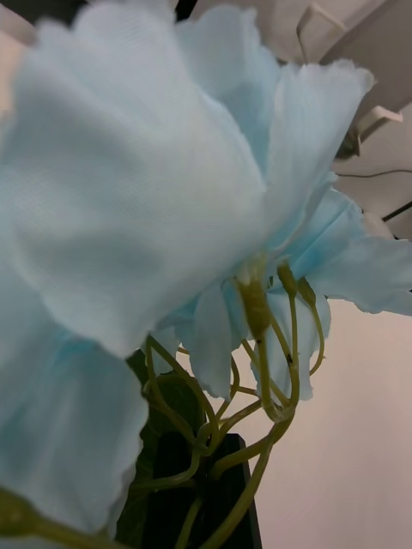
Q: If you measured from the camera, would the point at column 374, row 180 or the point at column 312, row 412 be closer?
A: the point at column 312, row 412
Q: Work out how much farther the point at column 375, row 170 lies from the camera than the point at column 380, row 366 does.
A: 159 cm
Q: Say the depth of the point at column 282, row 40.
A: 154 cm
